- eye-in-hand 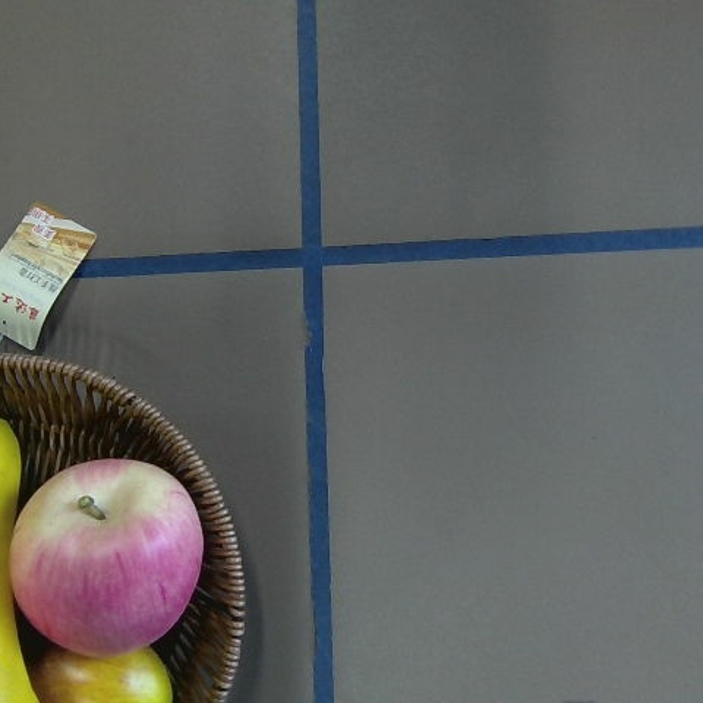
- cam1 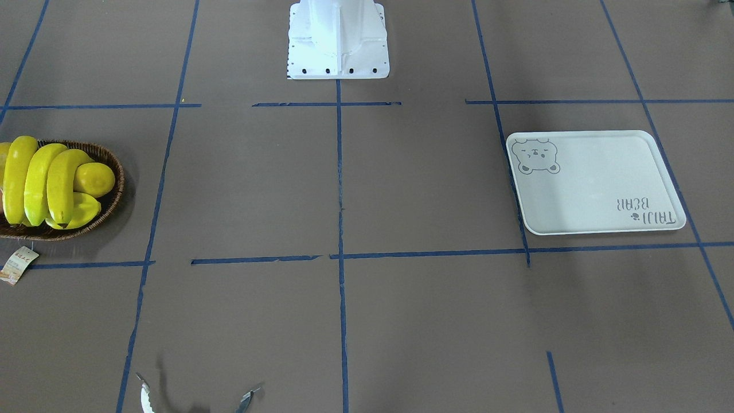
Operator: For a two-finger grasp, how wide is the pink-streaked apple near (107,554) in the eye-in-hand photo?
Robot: roughly 8.1 cm
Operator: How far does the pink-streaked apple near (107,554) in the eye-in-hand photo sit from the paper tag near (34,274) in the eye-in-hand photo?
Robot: roughly 16.5 cm
